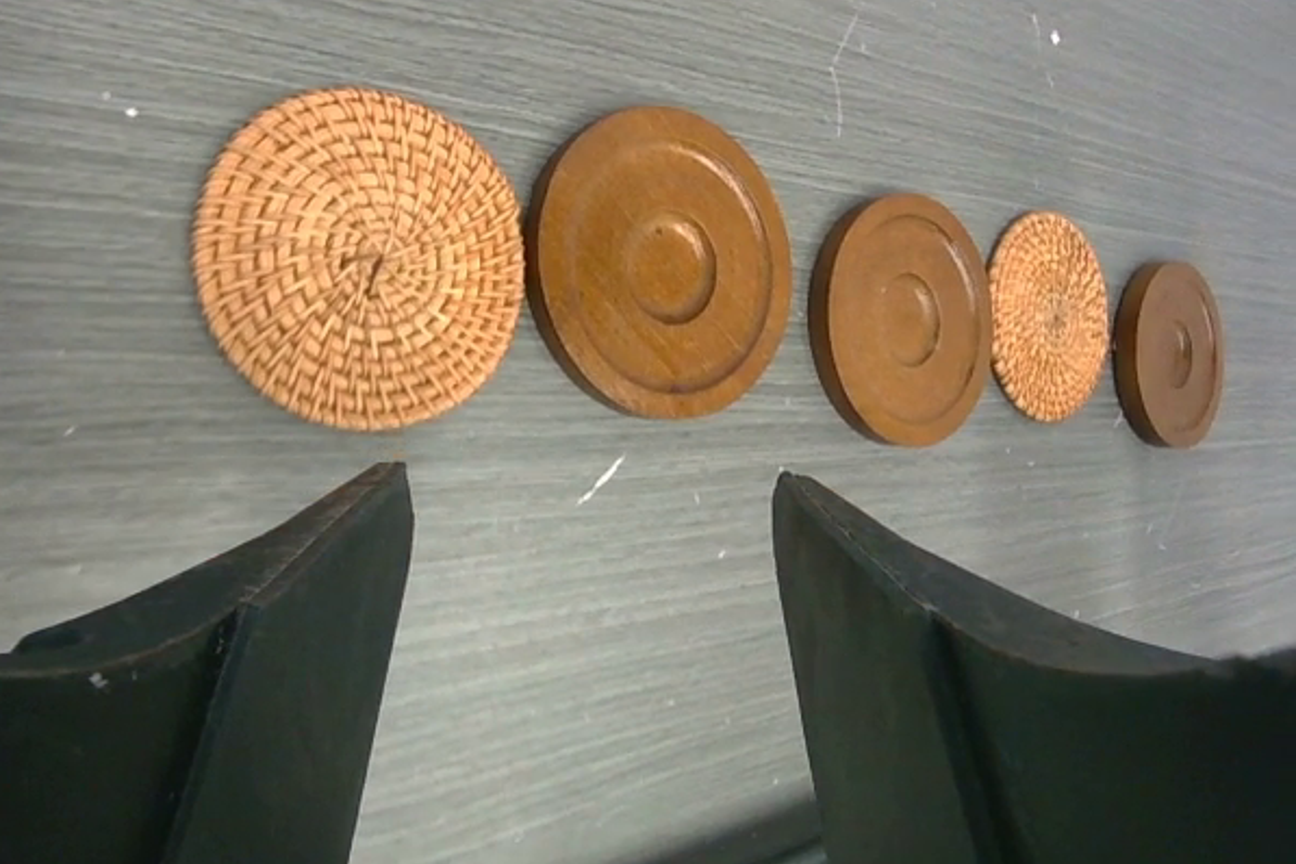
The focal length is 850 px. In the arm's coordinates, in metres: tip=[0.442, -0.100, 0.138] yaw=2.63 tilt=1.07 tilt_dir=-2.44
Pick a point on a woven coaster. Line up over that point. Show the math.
Woven coaster: at (359, 259)
Where the gripper would land: (376, 472)
Error right in the picture ≈ -0.010 m
Error up in the picture ≈ 0.061 m
Picture right, in the arm's axes = (cos(yaw), sin(yaw)) = (cos(2.63), sin(2.63)) = (-0.872, 0.490)
Picture up, in the arm's axes = (-sin(yaw), cos(yaw)) = (-0.490, -0.872)
Move = error right × picture right + error up × picture up = -0.010 × (-0.872, 0.490) + 0.061 × (-0.490, -0.872) = (-0.021, -0.058) m
New position = tip + move = (0.442, -0.100) + (-0.021, -0.058) = (0.421, -0.158) m
Distance to move = √((-0.021)² + (-0.058)²) = 0.062 m
Lined up before the move (within 0.02 m)? 0.062 ≥ 0.02, so no
